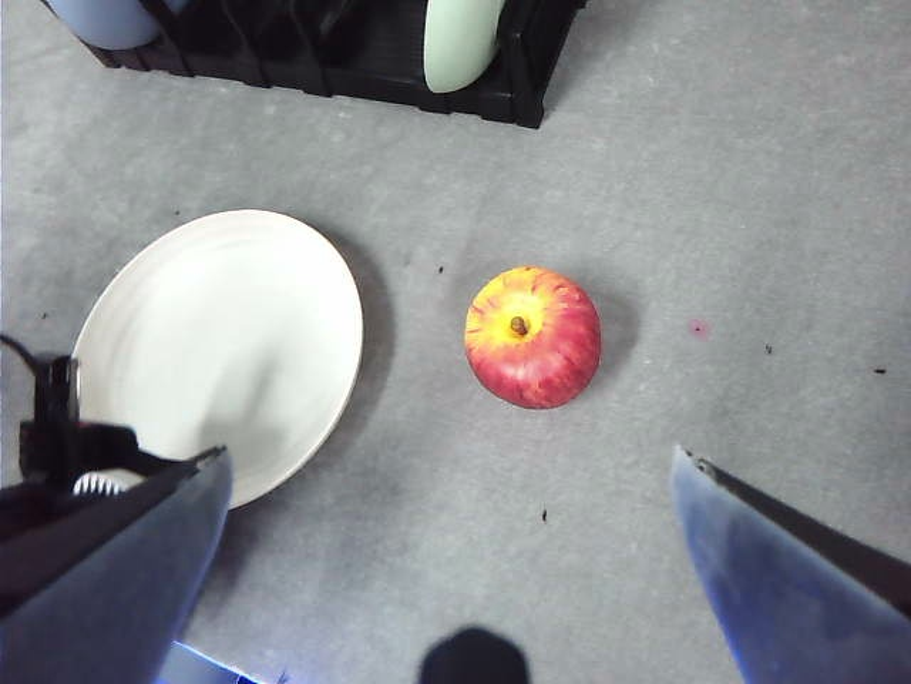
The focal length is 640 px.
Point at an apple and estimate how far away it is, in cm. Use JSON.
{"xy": [533, 338], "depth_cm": 31.3}
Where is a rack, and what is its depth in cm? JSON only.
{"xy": [342, 57], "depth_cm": 47.3}
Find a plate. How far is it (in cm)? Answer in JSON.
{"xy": [228, 342], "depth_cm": 42.8}
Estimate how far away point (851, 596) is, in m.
0.081
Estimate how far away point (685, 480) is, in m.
0.123
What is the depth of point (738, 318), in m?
0.354
